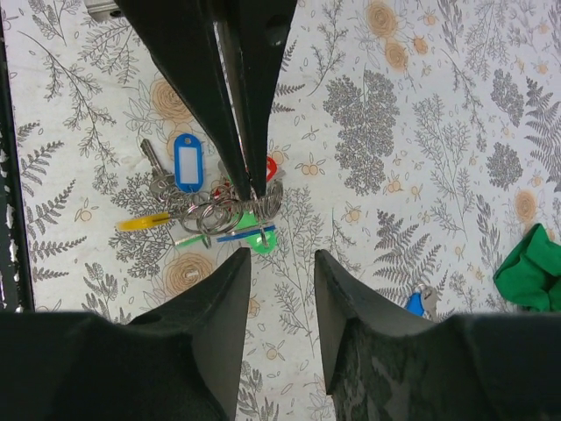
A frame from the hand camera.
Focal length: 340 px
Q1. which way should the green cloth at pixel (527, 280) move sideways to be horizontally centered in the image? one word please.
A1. left

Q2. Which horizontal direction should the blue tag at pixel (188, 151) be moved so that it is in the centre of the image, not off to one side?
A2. right

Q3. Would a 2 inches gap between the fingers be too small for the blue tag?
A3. no

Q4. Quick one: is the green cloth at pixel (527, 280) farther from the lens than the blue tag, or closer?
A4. farther

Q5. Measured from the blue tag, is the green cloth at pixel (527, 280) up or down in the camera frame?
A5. down

